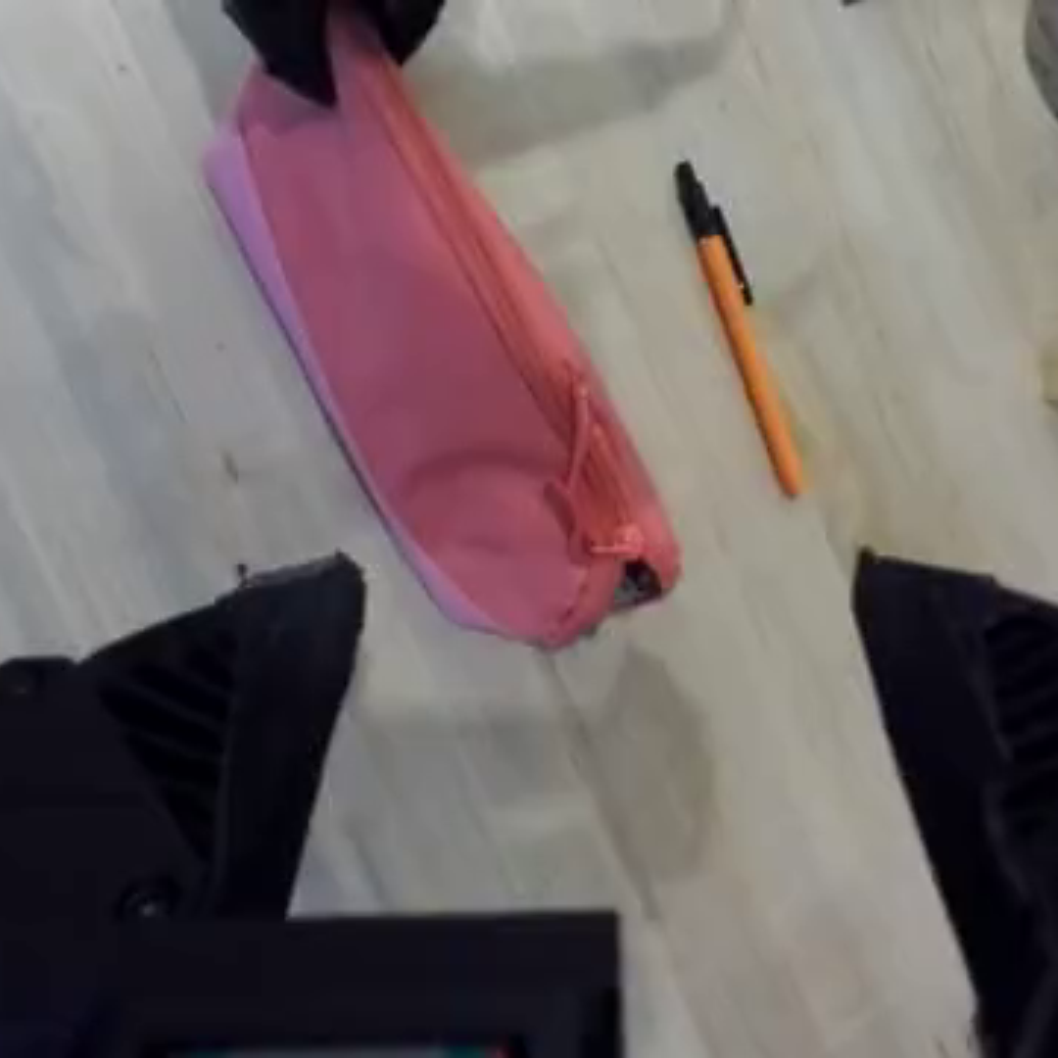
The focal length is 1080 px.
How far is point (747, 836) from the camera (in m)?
0.44
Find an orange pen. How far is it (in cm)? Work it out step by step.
Position in the image: (745, 351)
Opposite edges: (687, 163), (797, 492)
Apparent span = √((797 − 687)² + (492 − 163)²) = 347 px
Actual span ≈ 14.4 cm
Distance from the camera = focal length × actual span ÷ apparent span = 1080 × 14.4 ÷ 347 = 44.8 cm
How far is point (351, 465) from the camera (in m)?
0.40
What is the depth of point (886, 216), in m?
0.48
